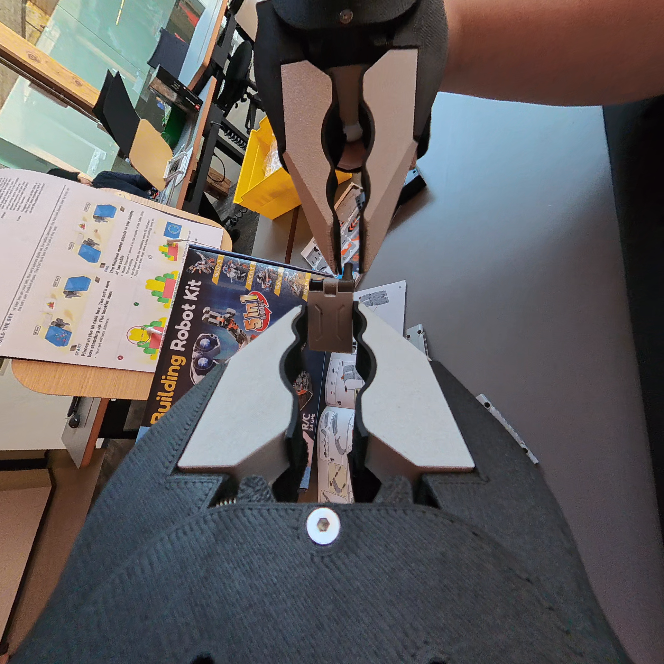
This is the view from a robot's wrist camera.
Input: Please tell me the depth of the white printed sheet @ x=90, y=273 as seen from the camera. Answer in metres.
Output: Approx. 0.42 m
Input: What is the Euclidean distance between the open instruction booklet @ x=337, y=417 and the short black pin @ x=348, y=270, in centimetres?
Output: Approx. 30 cm
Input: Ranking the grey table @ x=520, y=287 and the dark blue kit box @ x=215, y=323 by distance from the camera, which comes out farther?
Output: The dark blue kit box
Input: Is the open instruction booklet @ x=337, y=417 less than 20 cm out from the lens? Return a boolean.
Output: False
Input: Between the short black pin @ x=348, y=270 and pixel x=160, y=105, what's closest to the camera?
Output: The short black pin @ x=348, y=270
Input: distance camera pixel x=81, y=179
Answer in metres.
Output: Approx. 1.86 m
